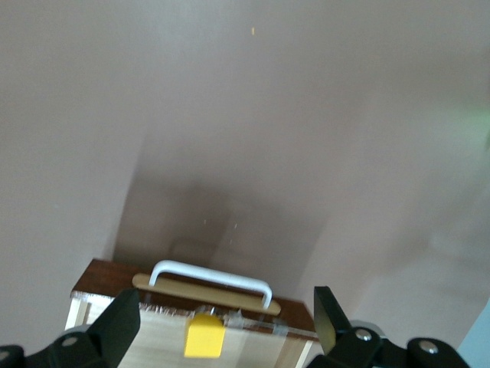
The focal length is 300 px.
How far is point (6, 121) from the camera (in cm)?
41.5
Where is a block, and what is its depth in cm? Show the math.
Position in the image: (204, 337)
Edge pixels: (185, 334), (223, 338)
Size in the image = √((223 - 185)² + (338 - 334)²) = 38 px
Actual size ≈ 5.0 cm
Distance = focal length × actual size / size in the image = 300 × 5.0 / 38 = 39.5 cm
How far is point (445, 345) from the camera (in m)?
0.10
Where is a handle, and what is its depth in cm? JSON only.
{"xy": [210, 277], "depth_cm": 38.4}
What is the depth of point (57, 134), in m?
0.43
